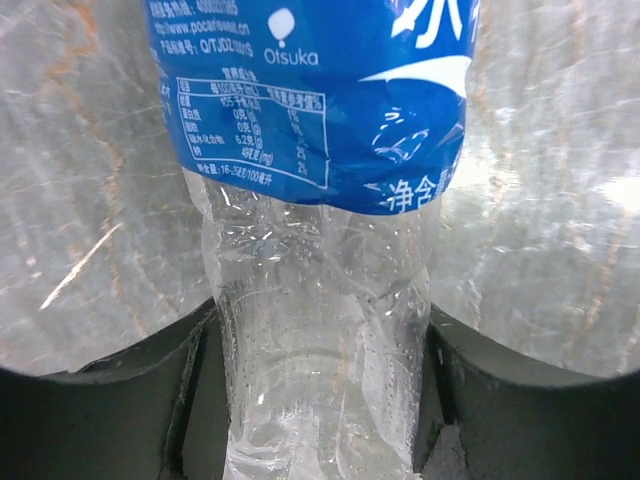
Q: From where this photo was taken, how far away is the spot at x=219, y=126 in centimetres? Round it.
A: The camera is 8 cm from the spot at x=219, y=126.
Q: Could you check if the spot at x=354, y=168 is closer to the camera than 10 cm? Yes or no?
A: Yes
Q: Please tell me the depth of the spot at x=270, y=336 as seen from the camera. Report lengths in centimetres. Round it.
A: Roughly 11 cm from the viewpoint.
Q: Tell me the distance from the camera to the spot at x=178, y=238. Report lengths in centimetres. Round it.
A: It's roughly 17 cm from the lens.
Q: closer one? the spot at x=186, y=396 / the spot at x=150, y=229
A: It looks like the spot at x=186, y=396 is nearer.
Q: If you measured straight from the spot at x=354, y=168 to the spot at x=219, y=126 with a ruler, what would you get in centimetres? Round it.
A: Close to 3 cm.
